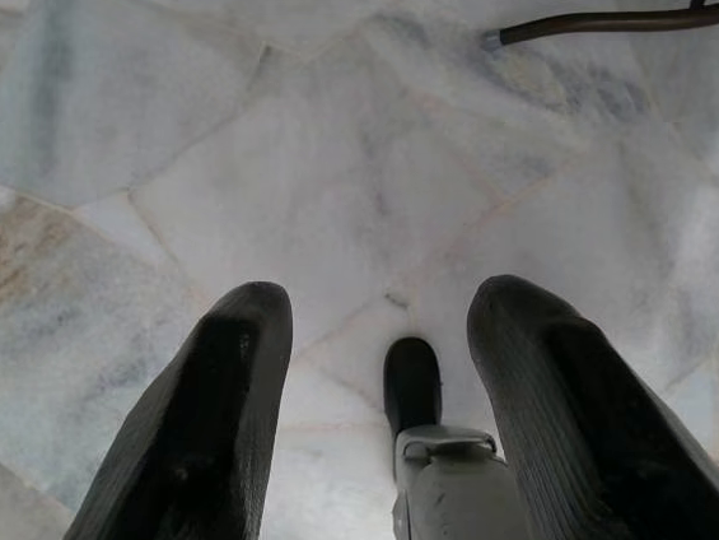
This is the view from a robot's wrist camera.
The depth of point (66, 41) is 28.7 inches.
Of point (400, 148) and point (480, 362), the more distant from the viewpoint is point (400, 148).
How much farther point (200, 93) is than point (214, 316) from the camera: 24.8 inches.
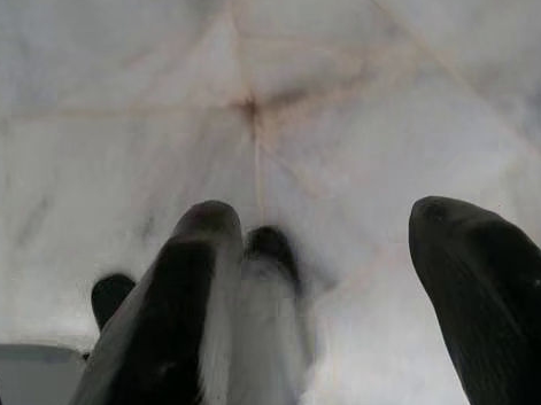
The depth of point (1, 15) is 27.5 inches.
